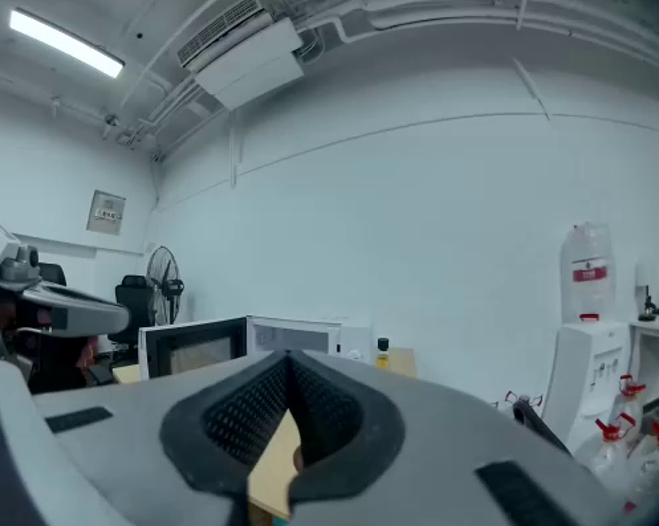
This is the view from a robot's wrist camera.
[request] Which would the camera see as farther away: the surface at [178, 127] or the surface at [302, 138]?
[reply] The surface at [178, 127]
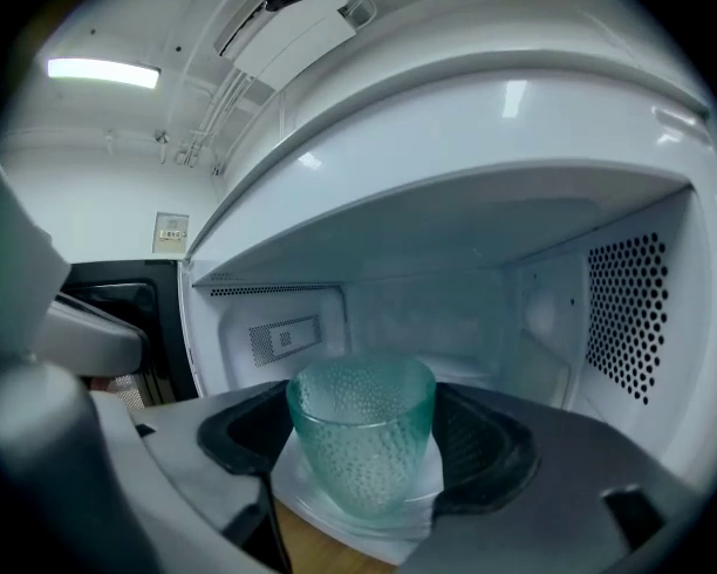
[request] Which would the camera see as farther away: the surface at [293, 312] or the surface at [330, 323]?
[reply] The surface at [330, 323]
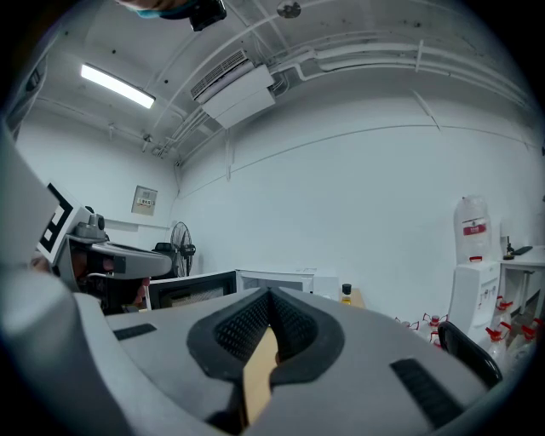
[request] Which would the camera see as farther away: the surface at [295, 144] or the surface at [362, 276]?
[reply] The surface at [295, 144]
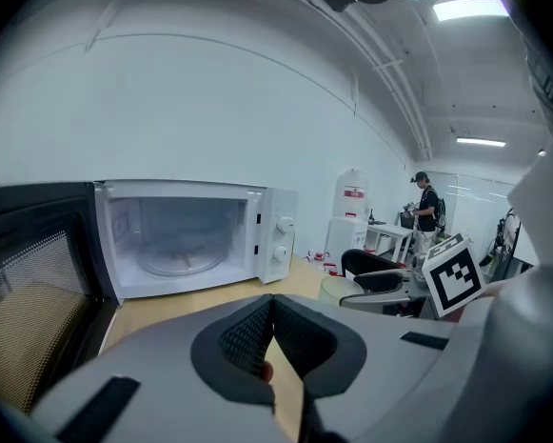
[request] Which would the camera see as farther away: the surface at [243, 110] or the surface at [362, 130]?
[reply] The surface at [362, 130]
